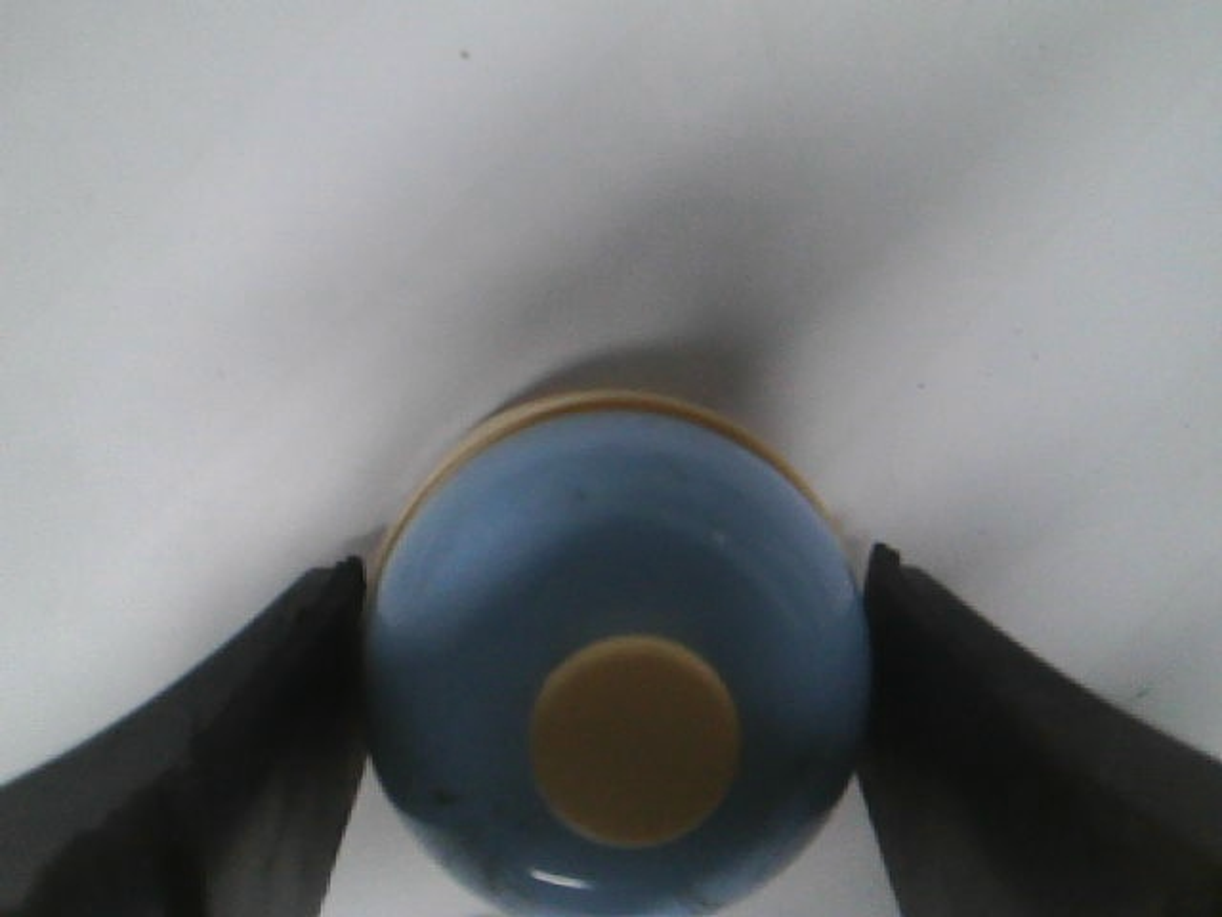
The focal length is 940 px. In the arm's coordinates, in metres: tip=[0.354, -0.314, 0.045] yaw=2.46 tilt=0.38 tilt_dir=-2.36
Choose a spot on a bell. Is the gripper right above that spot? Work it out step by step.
Bell: pixel (573, 553)
Spot straight below the gripper: (609, 687)
Gap right in the image ≈ -0.006 m
Gap up in the image ≈ 0.020 m
Image right, in the arm's axes = (cos(yaw), sin(yaw)) = (cos(2.46), sin(2.46)) = (-0.777, 0.630)
Image up, in the arm's axes = (-sin(yaw), cos(yaw)) = (-0.630, -0.777)
Move = gap right × image right + gap up × image up = -0.006 × (-0.777, 0.630) + 0.020 × (-0.630, -0.777) = (-0.008, -0.019) m
Target = tip + move = (0.354, -0.314) + (-0.008, -0.019) = (0.346, -0.333) m
Distance to move = √((-0.008)² + (-0.019)²) = 0.021 m
Lined up (within 0.02 m)? 0.021 ≥ 0.02, so no
